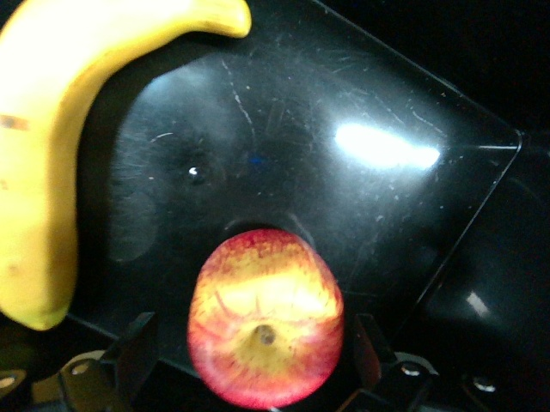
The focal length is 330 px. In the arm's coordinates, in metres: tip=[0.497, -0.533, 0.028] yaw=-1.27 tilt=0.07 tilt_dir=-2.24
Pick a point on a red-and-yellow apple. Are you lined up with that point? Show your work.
Red-and-yellow apple: pixel (264, 323)
Where the gripper would land: (256, 335)
Error right in the image ≈ 0.005 m
Error up in the image ≈ 0.025 m
Image right, in the arm's axes = (cos(yaw), sin(yaw)) = (cos(-1.27), sin(-1.27)) = (0.296, -0.955)
Image up, in the arm's axes = (-sin(yaw), cos(yaw)) = (0.955, 0.296)
Move = error right · image right + error up · image up = 0.005 · (0.296, -0.955) + 0.025 · (0.955, 0.296) = (0.025, 0.003) m
New position = tip + move = (0.497, -0.533) + (0.025, 0.003) = (0.522, -0.530) m
Distance to move = √(0.025² + 0.003²) = 0.025 m
Lined up (within 0.02 m)? 0.025 ≥ 0.02, so no
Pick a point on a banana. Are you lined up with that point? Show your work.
Banana: pixel (43, 172)
Where the gripper would land: (256, 335)
Error right in the image ≈ -0.088 m
Error up in the image ≈ 0.083 m
Image right, in the arm's axes = (cos(yaw), sin(yaw)) = (cos(-1.27), sin(-1.27)) = (0.296, -0.955)
Image up, in the arm's axes = (-sin(yaw), cos(yaw)) = (0.955, 0.296)
Move = error right · image right + error up · image up = -0.088 · (0.296, -0.955) + 0.083 · (0.955, 0.296) = (0.053, 0.109) m
New position = tip + move = (0.497, -0.533) + (0.053, 0.109) = (0.550, -0.424) m
Distance to move = √(0.053² + 0.109²) = 0.121 m
Lined up (within 0.02 m)? 0.121 ≥ 0.02, so no
